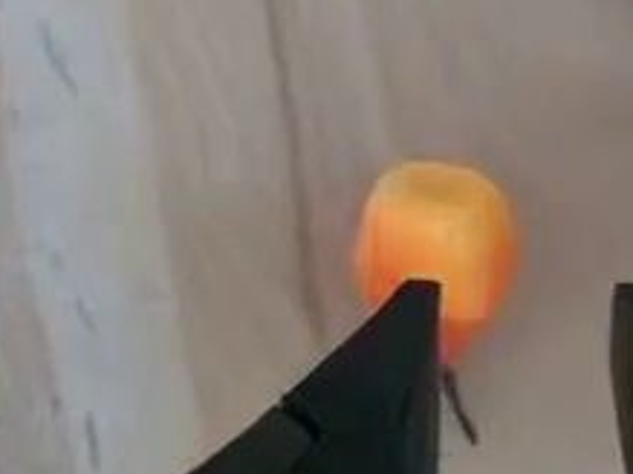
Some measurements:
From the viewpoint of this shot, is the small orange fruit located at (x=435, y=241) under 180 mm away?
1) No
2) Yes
2
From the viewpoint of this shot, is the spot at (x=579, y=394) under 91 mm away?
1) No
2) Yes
1
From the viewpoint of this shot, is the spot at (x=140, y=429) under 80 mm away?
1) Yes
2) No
2
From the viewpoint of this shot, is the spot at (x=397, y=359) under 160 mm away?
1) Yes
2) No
1
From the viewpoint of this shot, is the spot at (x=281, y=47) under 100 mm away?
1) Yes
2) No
2
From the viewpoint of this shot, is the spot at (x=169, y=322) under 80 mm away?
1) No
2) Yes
1
